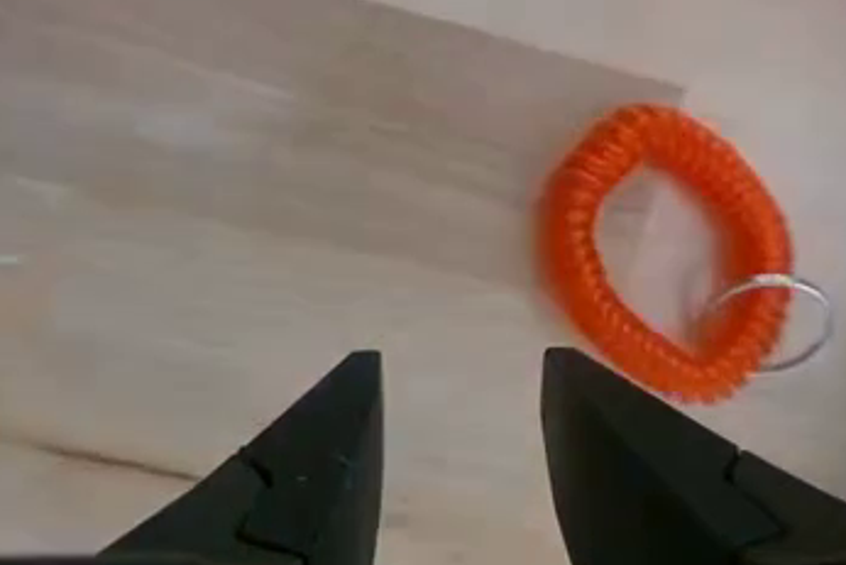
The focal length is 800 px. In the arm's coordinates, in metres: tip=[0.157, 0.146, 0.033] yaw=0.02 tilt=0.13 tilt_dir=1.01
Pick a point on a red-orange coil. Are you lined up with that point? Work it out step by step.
Red-orange coil: at (644, 138)
Going straight down, the gripper lands at: (437, 287)
Gap right in the picture ≈ 0.038 m
Gap up in the picture ≈ 0.030 m
Picture right, in the arm's axes = (cos(yaw), sin(yaw)) = (cos(0.02), sin(0.02)) = (1.000, 0.020)
Picture up, in the arm's axes = (-sin(yaw), cos(yaw)) = (-0.020, 1.000)
Move = gap right × picture right + gap up × picture up = 0.038 × (1.000, 0.020) + 0.030 × (-0.020, 1.000) = (0.037, 0.031) m
Target = tip + move = (0.157, 0.146) + (0.037, 0.031) = (0.194, 0.177) m
Distance to move = √(0.037² + 0.031²) = 0.048 m
Lined up (within 0.02 m)? 0.048 ≥ 0.02, so no
